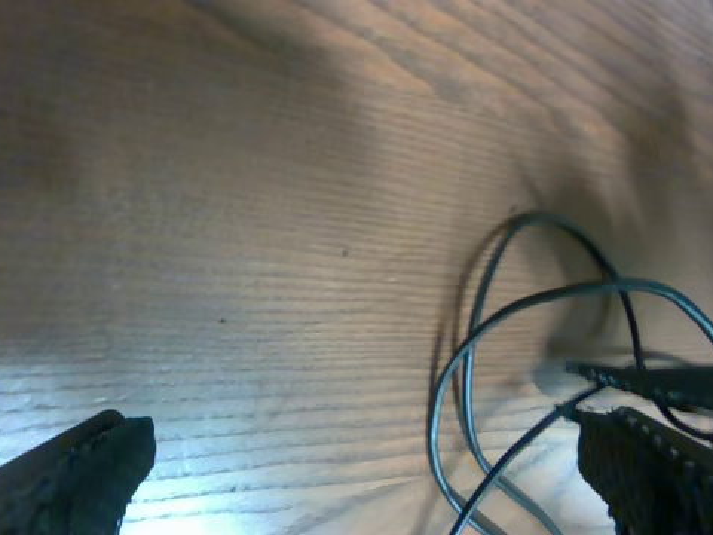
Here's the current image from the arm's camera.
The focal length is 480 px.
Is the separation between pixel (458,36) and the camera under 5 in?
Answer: Nope.
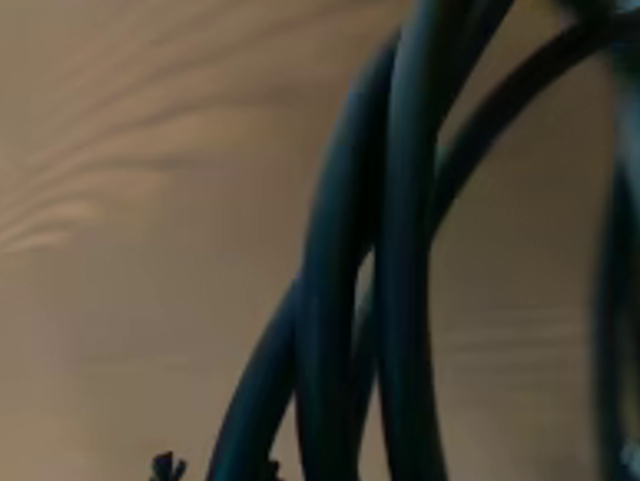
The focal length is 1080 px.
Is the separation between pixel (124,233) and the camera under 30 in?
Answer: Yep.
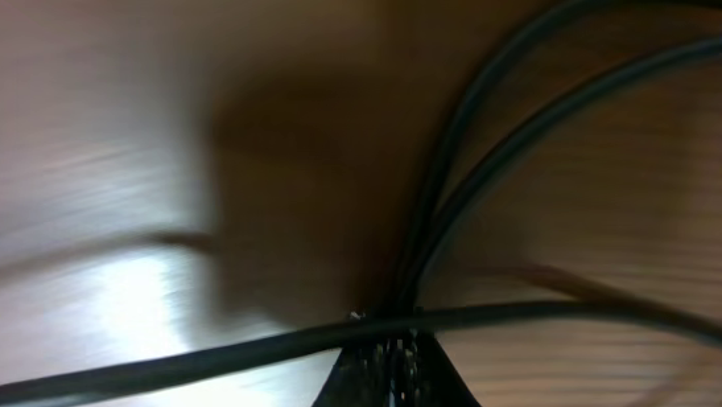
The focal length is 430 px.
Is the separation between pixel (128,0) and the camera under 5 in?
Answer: Yep.
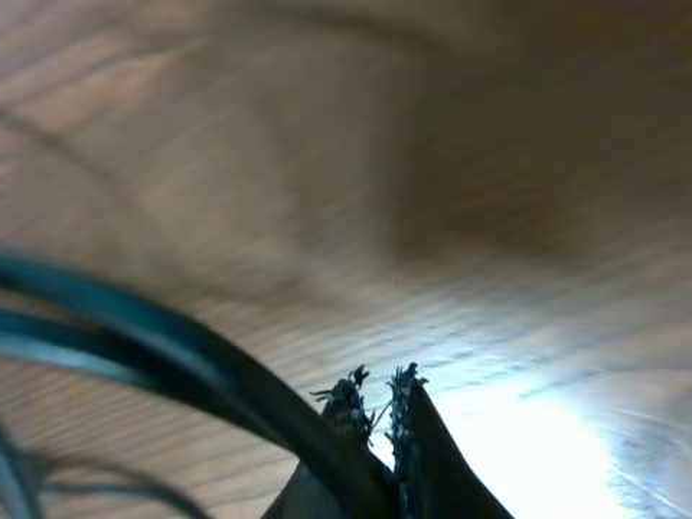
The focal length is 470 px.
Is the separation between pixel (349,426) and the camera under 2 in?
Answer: Nope.
